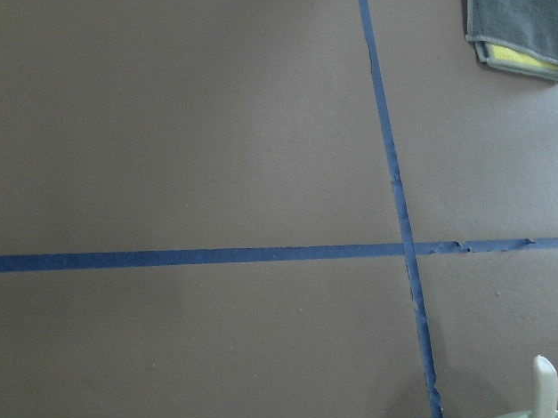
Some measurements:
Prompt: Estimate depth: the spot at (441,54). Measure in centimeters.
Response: about 40.4 centimeters

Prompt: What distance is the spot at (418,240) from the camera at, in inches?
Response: about 13.2 inches

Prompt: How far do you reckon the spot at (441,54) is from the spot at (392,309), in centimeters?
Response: about 25.6 centimeters

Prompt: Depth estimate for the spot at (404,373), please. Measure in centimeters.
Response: about 30.1 centimeters

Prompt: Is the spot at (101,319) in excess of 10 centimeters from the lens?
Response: yes

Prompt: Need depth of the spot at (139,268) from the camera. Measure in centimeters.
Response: about 26.4 centimeters

